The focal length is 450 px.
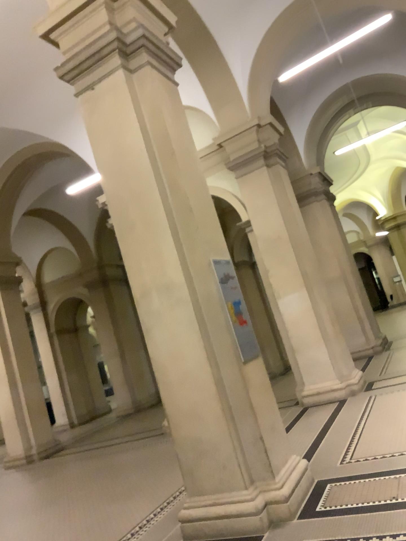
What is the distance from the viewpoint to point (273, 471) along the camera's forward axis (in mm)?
3568

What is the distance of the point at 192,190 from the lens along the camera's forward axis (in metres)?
3.97

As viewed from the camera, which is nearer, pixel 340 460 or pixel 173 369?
pixel 173 369

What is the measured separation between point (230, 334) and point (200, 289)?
17.2 inches

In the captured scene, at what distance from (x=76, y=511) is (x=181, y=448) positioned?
180 centimetres

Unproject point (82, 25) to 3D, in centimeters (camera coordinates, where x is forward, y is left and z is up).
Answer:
(418, 110, 220)

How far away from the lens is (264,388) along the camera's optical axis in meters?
3.83

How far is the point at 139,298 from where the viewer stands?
3.88m

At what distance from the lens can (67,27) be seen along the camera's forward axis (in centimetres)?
425

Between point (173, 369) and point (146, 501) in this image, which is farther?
point (146, 501)

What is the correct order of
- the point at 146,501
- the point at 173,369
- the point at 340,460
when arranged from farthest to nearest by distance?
the point at 146,501
the point at 340,460
the point at 173,369

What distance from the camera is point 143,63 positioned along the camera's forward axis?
4035mm

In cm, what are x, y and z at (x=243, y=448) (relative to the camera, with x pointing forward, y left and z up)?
(353, -32, -142)

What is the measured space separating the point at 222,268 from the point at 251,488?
1.74 metres

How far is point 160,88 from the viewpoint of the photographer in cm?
412

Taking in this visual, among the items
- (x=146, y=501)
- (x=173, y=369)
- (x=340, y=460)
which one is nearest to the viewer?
(x=173, y=369)

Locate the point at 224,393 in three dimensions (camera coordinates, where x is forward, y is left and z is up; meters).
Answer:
(3.61, -0.18, -1.02)

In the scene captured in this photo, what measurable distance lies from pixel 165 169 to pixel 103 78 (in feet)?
3.37

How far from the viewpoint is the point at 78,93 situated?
13.8ft

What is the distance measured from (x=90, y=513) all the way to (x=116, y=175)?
3.35 m

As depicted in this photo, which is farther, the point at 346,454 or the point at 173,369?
the point at 346,454

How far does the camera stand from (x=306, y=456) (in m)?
4.52

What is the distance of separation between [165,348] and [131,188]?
1.40 m
